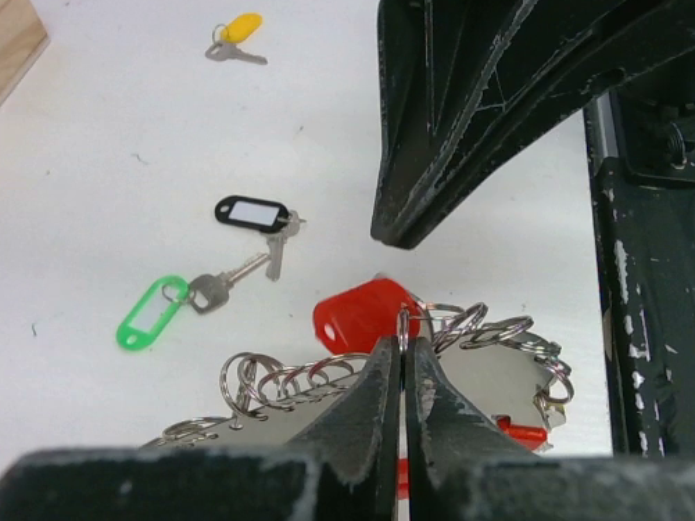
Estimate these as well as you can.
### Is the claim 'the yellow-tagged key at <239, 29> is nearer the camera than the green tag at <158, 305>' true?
no

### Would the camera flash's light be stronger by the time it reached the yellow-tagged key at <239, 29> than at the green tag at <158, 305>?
no

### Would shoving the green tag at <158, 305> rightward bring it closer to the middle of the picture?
yes

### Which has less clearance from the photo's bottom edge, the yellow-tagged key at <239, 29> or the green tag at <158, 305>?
the green tag

